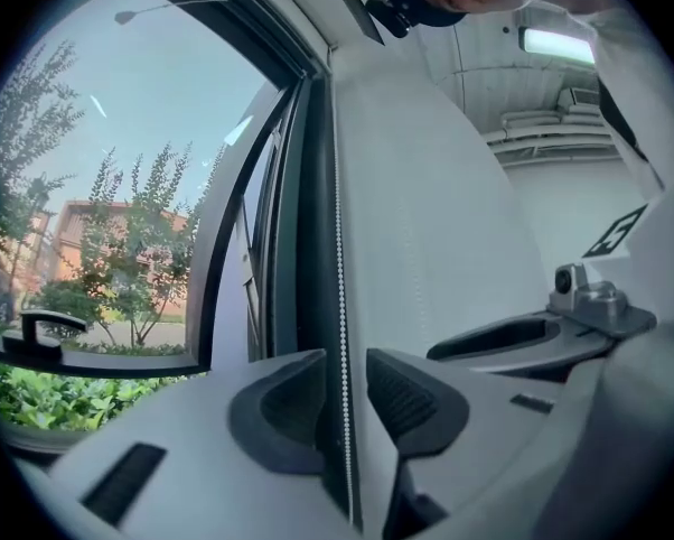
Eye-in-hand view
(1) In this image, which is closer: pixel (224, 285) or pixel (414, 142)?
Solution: pixel (414, 142)
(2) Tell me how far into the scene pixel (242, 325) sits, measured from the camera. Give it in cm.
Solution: 25.1
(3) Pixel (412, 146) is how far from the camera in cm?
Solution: 20.3
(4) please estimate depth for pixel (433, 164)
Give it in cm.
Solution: 18.2
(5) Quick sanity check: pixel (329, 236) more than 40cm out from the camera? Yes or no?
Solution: No.
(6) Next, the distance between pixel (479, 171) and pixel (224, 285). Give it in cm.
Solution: 44.2
